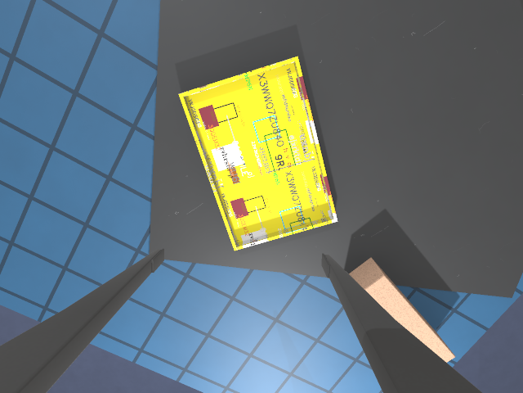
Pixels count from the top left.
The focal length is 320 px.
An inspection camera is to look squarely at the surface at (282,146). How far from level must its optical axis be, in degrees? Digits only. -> 90
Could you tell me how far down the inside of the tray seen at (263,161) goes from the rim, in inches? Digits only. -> 0.4
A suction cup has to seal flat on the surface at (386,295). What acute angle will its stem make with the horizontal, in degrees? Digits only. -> 90
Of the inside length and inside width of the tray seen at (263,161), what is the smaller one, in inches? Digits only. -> 4.0
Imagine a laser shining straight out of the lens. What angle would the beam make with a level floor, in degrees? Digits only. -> 73
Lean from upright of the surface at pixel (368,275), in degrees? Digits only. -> 0
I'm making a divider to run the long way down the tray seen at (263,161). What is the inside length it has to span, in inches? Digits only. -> 5.9
